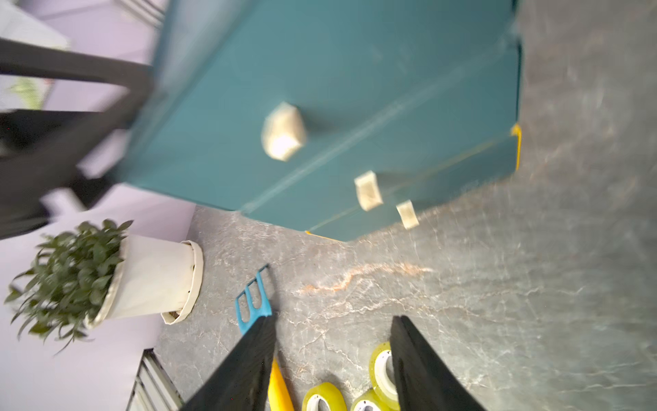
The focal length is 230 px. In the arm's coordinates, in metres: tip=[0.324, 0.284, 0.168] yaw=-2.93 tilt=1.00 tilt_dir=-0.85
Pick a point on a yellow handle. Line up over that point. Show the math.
Yellow handle: at (278, 390)
Spot straight below the gripper: (434, 312)
Offset right in the image ~ -0.183 m
Offset up in the image ~ -0.085 m
Image right, in the arm's axes = (cos(yaw), sin(yaw)) = (cos(-2.93), sin(-2.93)) = (-0.978, -0.210)
Image up, in the arm's axes = (-sin(yaw), cos(yaw)) = (0.210, -0.978)
Move = offset right * image right + offset up * image up = -0.183 * (-0.978, -0.210) + (-0.085) * (0.210, -0.978) = (0.161, 0.122) m
Target = tip + move = (0.324, 0.284) + (0.161, 0.122) = (0.485, 0.406) m
Distance to move = sqrt(0.161**2 + 0.122**2) = 0.202 m
Lined up already (within 0.02 m)? 0.202 >= 0.02, so no
